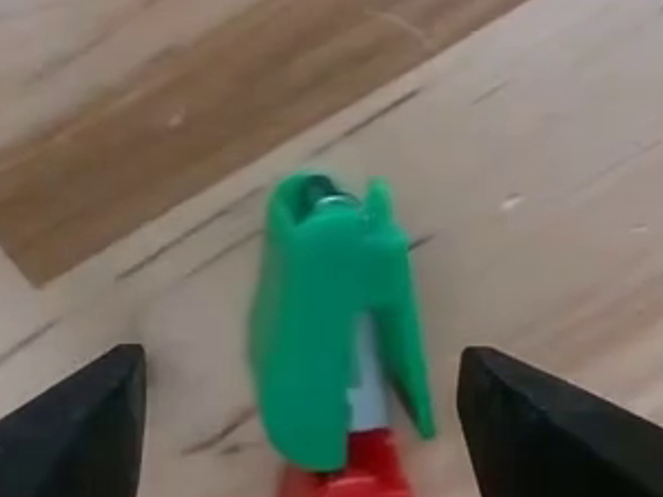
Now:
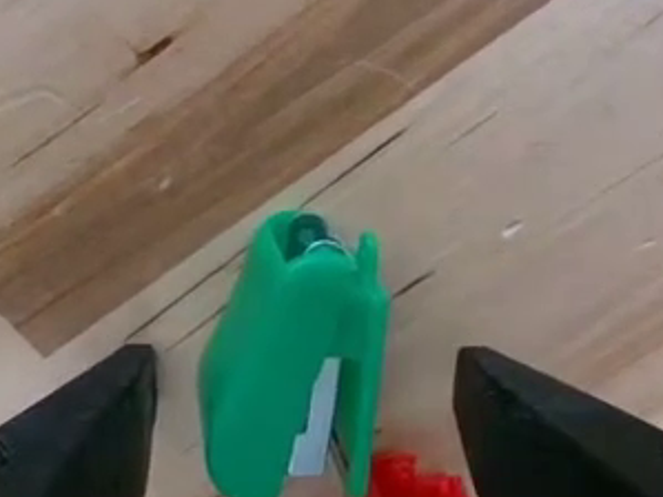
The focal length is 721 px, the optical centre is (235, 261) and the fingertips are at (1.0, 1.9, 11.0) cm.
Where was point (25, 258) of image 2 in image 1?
[25, 183]
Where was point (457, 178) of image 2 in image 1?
[467, 143]
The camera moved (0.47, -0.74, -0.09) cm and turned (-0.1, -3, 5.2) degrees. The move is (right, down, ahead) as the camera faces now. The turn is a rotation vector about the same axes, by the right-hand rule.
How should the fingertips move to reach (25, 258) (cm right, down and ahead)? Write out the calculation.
Match in image 1: (25, 183)
Lens distortion: small
Corrected for the turn = (25, 183) rotated by (0.1, 3, -5.2) degrees = (59, 200)
Disparity in y = 200 - 258 = -58 px
Pixels from centre = 200 - 261 = -61 px
Depth = (focal length * move down - pixels from centre * move ahead) / disparity = (721 * (-0.74) - (-61) * (-0.09)) / (-58) = (-533.54 - 5.49) / (-58) = -539.03 / (-58) = 9.3 cm
Right of the camera = (x - centre x) * depth / focal length = (25 - 235) * 9.3 / 721 = -2.7 cm
Down from the camera = (y - centre y) * depth / focal length = (258 - 261) * 9.3 / 721 = 0.0 cm
Offset = (right, down, depth) - fingertips = (-2.7, 0.0, 9.3) - (1.0, 1.9, 11.0) = (-3.7, -1.9, -1.7) cm
Between the fingers? no
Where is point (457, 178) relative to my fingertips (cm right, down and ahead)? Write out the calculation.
Match in image 1: (467, 143)
Lens distortion: small
Corrected for the turn = (467, 143) rotated by (0.1, 3, -5.2) degrees = (497, 117)
Disparity in y = 117 - 178 = -61 px
Pixels from centre = 117 - 261 = -144 px
Depth = (focal length * move down - pixels from centre * move ahead) / disparity = (721 * (-0.74) - (-144) * (-0.09)) / (-61) = (-533.54 - 12.96) / (-61) = -546.5 / (-61) = 9.0 cm
Right of the camera = (x - centre x) * depth / focal length = (457 - 235) * 9.0 / 721 = 2.8 cm
Down from the camera = (y - centre y) * depth / focal length = (178 - 261) * 9.0 / 721 = -1.0 cm
Offset = (right, down, depth) - fingertips = (2.8, -1.0, 9.0) - (1.0, 1.9, 11.0) = (1.8, -2.9, -2.0) cm
Between the fingers? no
